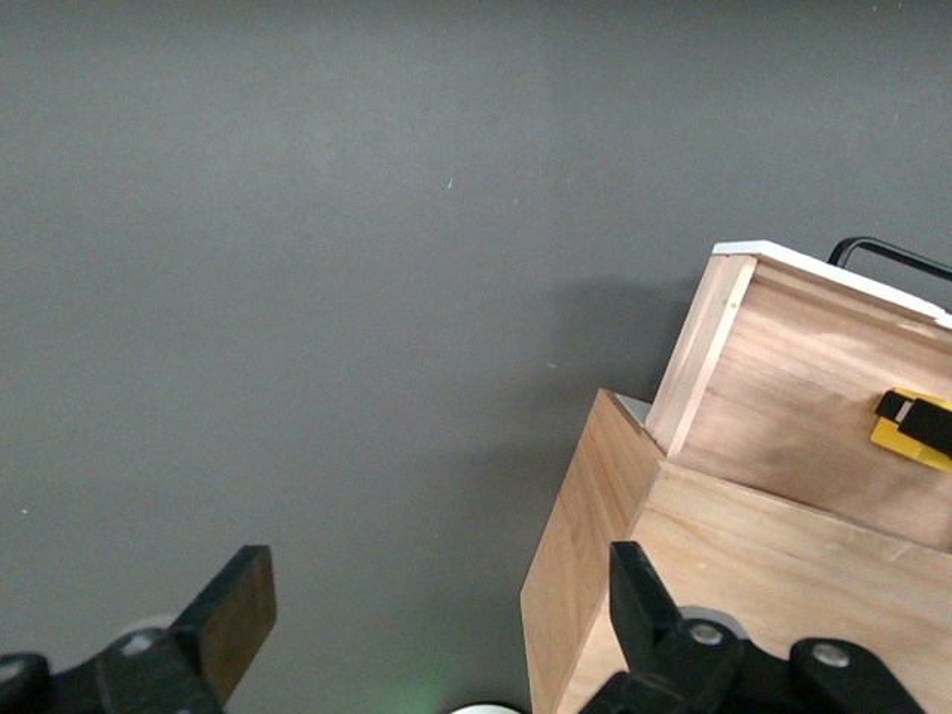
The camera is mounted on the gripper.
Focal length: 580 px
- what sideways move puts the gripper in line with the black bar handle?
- right by 0.301m
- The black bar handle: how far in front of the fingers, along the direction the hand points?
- 0.267m
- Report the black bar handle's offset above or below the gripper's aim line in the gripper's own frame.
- up by 0.125m
